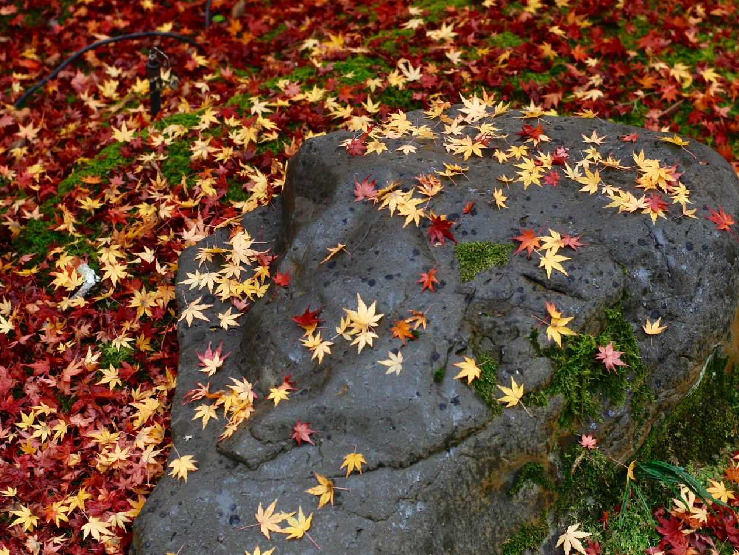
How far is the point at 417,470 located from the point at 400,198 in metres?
1.37

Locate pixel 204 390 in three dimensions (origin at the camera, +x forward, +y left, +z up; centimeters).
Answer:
(383, 82, -56)

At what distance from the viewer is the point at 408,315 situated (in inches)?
141

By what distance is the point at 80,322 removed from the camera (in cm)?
449

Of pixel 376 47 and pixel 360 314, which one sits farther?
pixel 376 47

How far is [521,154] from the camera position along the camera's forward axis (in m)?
4.26

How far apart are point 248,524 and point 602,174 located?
259 cm

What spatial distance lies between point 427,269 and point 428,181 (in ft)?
1.82

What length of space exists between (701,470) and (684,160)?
1694 mm

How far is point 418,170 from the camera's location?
13.5 feet

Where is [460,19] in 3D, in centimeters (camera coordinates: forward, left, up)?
(604, -74, 208)

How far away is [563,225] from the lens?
387 centimetres

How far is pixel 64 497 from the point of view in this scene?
12.5 feet

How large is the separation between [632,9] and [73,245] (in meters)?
4.67

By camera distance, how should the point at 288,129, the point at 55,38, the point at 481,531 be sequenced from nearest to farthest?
1. the point at 481,531
2. the point at 288,129
3. the point at 55,38

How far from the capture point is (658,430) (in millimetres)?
3902

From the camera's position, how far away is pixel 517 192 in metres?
4.01

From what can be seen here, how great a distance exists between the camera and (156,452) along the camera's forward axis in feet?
12.9

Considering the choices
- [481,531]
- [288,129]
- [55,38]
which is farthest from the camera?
[55,38]

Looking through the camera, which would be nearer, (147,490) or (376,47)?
(147,490)

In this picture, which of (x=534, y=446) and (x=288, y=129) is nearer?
(x=534, y=446)

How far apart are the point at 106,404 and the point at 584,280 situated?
104 inches

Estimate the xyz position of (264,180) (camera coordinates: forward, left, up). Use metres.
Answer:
(4.92, 0.67, 0.63)
